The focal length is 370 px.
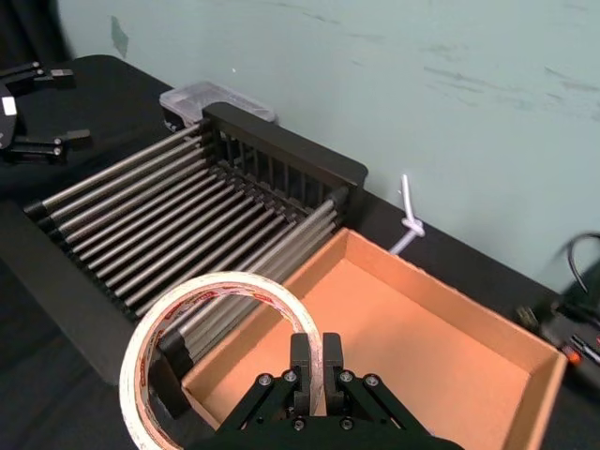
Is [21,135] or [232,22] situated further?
[232,22]

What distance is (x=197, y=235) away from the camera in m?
0.38

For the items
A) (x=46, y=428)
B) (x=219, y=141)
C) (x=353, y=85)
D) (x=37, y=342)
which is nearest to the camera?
(x=46, y=428)

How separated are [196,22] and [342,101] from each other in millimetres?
265

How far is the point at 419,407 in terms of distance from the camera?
27.9 cm

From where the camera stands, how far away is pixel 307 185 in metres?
0.39

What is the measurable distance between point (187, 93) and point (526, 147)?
0.44 metres

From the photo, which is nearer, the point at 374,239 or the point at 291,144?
the point at 291,144

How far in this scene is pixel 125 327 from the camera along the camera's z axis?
22.6 centimetres

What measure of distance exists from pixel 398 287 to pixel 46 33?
0.94 m

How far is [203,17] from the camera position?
19.80 inches

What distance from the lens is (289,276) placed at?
32.1 centimetres

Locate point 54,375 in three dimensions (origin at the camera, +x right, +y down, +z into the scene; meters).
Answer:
(-0.198, 0.116, 0.292)

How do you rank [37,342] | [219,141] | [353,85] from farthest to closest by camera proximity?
[219,141]
[353,85]
[37,342]

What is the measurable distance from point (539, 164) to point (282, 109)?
1.020 feet

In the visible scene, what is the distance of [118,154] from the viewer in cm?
51.1

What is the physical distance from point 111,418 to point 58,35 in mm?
941

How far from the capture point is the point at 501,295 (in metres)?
0.35

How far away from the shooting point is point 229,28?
0.48 meters

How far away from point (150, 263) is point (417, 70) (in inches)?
12.48

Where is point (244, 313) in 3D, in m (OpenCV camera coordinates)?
(-0.044, 0.063, 0.280)

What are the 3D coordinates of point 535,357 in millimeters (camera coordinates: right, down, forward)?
(184, 100, 288)

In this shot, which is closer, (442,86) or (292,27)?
(442,86)
